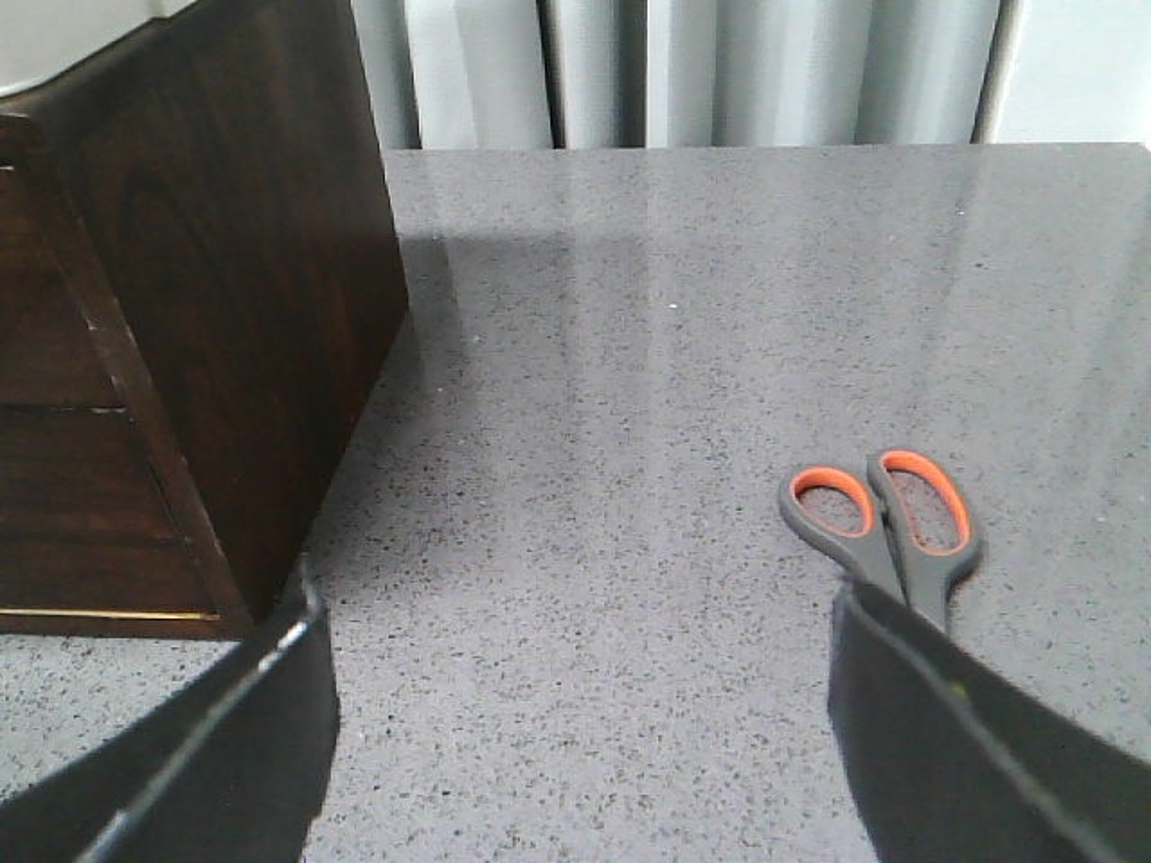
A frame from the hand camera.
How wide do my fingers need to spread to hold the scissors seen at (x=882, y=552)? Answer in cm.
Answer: 7.7
